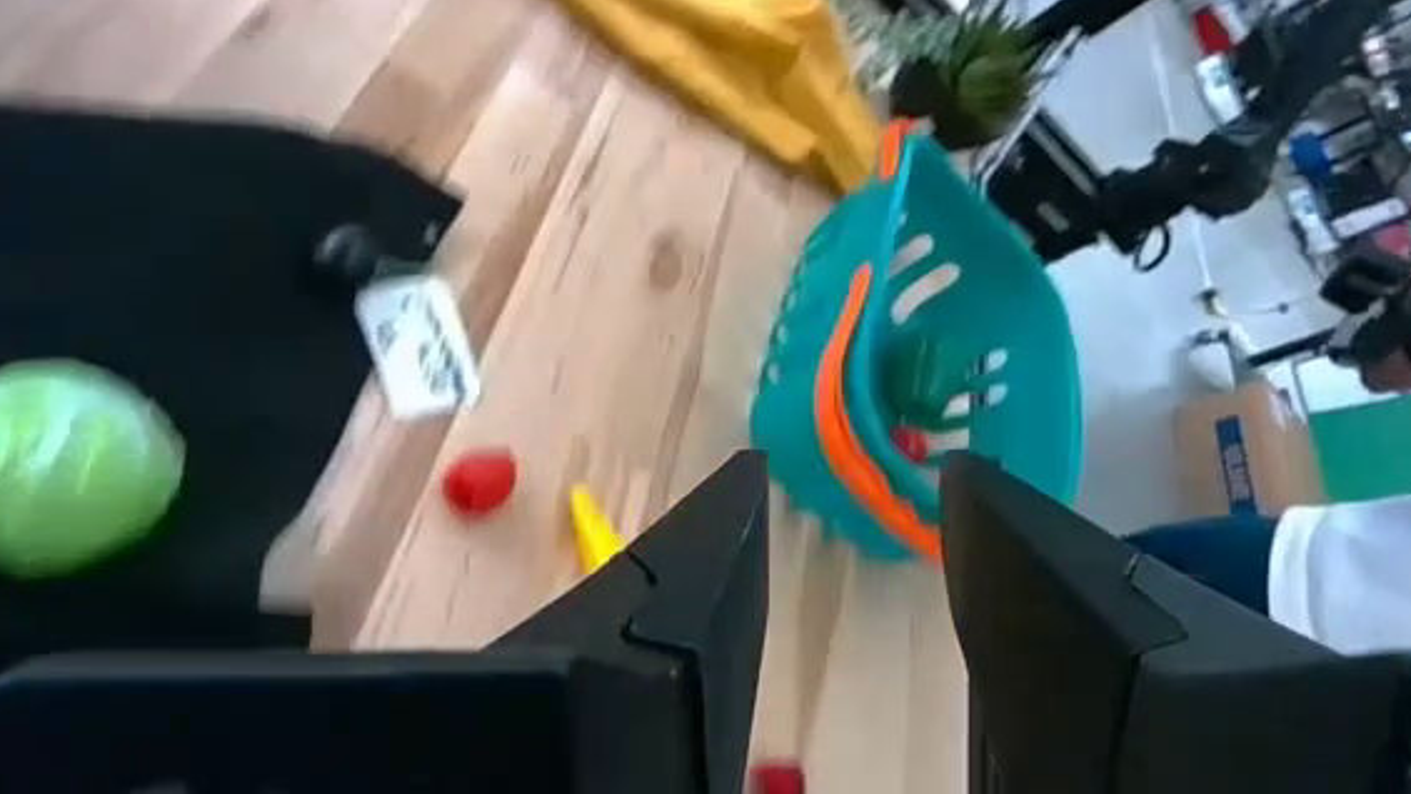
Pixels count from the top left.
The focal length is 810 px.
(1) What's the physical length of the white tag at (408, 318)?
Solution: approx. 5.4 cm
(2) Does the white tag at (408, 318) measure wider than 6.4 cm across? Return a boolean.
Solution: false
(3) What depth does the camera see the white tag at (408, 318) at?
Solution: approx. 30.3 cm
